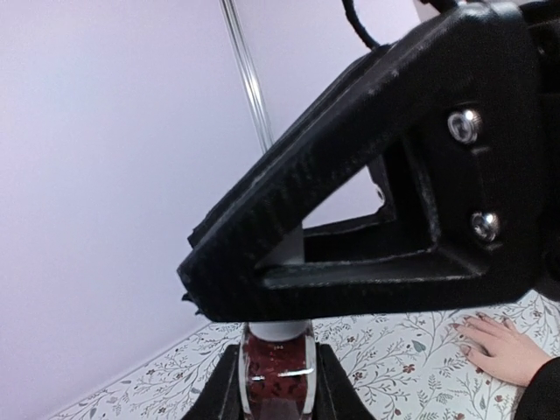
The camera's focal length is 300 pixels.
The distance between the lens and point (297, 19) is six hundred forty millimetres.
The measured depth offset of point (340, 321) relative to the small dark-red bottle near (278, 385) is four hundred fifty-six millimetres.
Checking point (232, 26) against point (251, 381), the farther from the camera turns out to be point (232, 26).
